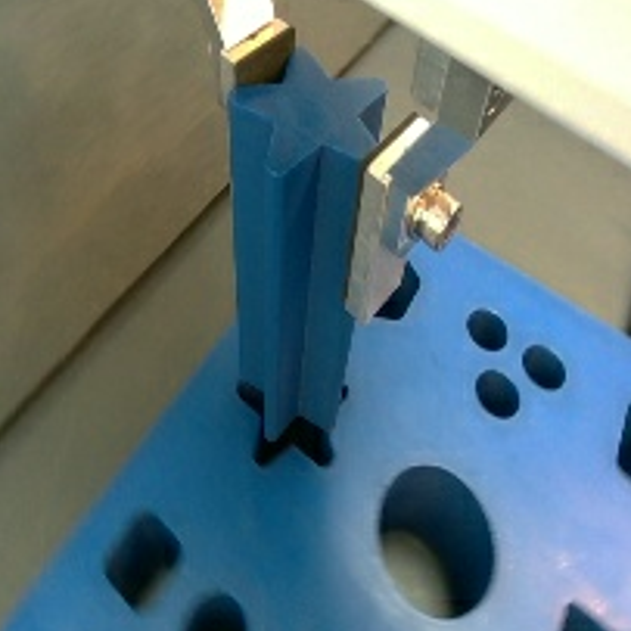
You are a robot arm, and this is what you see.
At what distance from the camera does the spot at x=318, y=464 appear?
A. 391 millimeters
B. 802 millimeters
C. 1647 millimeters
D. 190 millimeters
D. 190 millimeters
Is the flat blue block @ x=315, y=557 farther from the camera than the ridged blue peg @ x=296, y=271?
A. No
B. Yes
B. Yes
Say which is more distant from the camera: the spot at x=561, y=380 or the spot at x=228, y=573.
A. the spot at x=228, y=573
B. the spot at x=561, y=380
B. the spot at x=561, y=380
